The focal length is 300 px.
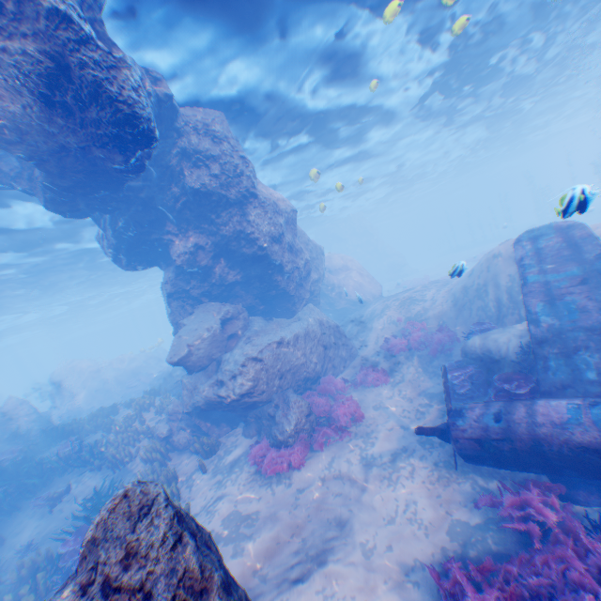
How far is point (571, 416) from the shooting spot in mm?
5641

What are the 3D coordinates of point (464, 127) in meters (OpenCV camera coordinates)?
(14.64, -15.48, 26.84)

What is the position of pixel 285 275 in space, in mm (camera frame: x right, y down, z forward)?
(-691, -1181, 14258)

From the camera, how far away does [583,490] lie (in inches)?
229

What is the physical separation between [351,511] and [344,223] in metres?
48.5

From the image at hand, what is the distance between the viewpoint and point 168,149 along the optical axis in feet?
35.1

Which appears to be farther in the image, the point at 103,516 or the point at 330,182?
the point at 330,182

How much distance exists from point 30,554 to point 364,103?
22980 millimetres

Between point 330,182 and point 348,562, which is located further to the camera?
point 330,182

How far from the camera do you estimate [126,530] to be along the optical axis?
2.90 metres

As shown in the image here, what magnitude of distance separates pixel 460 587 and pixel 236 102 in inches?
616

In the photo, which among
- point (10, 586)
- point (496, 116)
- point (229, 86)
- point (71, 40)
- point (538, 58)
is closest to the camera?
point (71, 40)

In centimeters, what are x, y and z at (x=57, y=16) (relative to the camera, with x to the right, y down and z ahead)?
(-406, -476, 503)

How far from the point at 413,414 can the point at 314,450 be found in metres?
3.59

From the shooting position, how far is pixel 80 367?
94.7ft

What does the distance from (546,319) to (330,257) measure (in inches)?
746

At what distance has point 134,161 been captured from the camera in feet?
26.2

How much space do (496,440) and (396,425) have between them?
382 centimetres

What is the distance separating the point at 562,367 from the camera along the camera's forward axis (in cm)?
721

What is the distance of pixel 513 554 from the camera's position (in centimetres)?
526

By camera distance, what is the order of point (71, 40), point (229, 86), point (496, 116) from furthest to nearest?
point (496, 116) → point (229, 86) → point (71, 40)

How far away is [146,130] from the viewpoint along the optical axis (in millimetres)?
6969

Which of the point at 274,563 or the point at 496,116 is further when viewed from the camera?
the point at 496,116
